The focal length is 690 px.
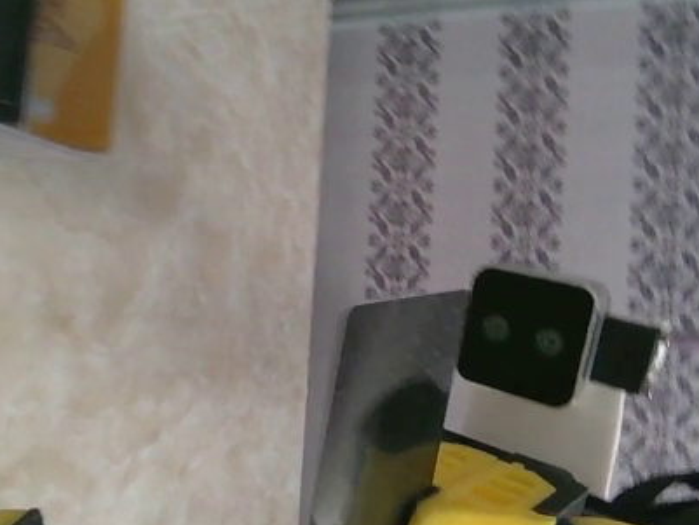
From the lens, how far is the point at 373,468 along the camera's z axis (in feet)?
0.444

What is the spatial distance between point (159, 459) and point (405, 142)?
0.466 metres

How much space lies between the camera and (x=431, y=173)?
75.9 cm

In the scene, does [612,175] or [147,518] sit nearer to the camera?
[147,518]

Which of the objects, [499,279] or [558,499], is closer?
[558,499]

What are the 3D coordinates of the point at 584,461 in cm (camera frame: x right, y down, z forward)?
(7.7, 6.5, 22.7)

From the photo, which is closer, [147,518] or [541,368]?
[541,368]

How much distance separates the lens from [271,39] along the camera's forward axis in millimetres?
589

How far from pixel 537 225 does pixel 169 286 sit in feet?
1.386

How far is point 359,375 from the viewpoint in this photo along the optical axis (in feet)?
0.404

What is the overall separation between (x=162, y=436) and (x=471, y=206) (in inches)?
17.04

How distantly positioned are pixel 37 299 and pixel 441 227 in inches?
19.60

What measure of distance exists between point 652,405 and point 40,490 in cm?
56.4

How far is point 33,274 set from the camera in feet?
1.044

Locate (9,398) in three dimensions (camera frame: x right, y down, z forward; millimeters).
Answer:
(-158, 63, 304)

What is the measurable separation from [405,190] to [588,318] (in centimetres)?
55.1

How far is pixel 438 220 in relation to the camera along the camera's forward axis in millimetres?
751

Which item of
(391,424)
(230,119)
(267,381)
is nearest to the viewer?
(391,424)

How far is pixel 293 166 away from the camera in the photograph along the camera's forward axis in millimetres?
649

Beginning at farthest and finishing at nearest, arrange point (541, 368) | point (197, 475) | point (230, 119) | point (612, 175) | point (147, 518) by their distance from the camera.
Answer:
point (612, 175) → point (230, 119) → point (197, 475) → point (147, 518) → point (541, 368)

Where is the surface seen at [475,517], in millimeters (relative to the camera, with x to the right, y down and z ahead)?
(28, 58, 155)

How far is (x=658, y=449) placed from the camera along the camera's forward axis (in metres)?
0.667

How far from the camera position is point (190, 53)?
456 millimetres
